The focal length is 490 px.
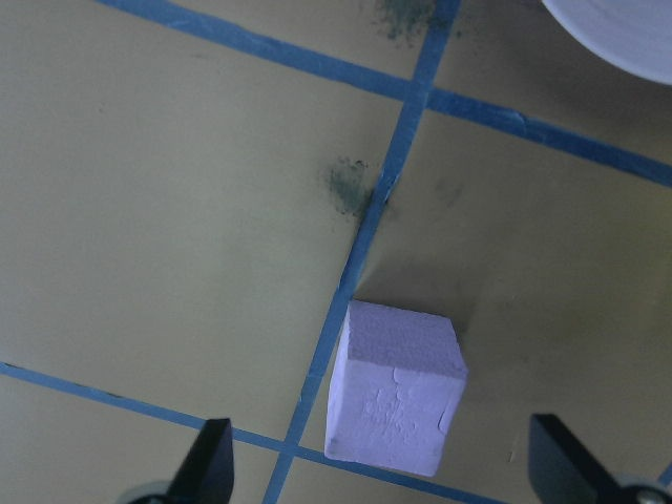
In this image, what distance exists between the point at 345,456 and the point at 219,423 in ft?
0.403

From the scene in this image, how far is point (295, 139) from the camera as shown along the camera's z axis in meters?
0.242

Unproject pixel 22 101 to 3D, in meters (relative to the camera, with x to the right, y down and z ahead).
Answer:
(-0.160, -0.074, 0.242)

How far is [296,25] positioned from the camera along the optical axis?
0.222 metres

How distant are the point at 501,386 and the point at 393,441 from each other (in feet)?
0.300

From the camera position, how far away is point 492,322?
27.7cm

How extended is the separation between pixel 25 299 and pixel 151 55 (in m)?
0.167

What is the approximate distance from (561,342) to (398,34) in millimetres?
192

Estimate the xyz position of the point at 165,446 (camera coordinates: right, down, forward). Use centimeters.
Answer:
(-12.0, 13.4, 32.8)

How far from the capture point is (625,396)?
0.292 m

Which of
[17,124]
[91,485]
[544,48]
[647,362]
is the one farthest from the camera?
[91,485]

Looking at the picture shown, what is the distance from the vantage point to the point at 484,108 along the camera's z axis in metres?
0.232

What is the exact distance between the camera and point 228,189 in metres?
0.254

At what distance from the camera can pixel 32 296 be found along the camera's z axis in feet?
0.940

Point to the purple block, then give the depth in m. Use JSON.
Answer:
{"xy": [393, 390], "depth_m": 0.226}

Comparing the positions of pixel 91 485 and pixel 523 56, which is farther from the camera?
pixel 91 485

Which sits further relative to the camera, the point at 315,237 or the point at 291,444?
the point at 291,444

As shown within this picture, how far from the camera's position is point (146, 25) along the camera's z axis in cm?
22.5
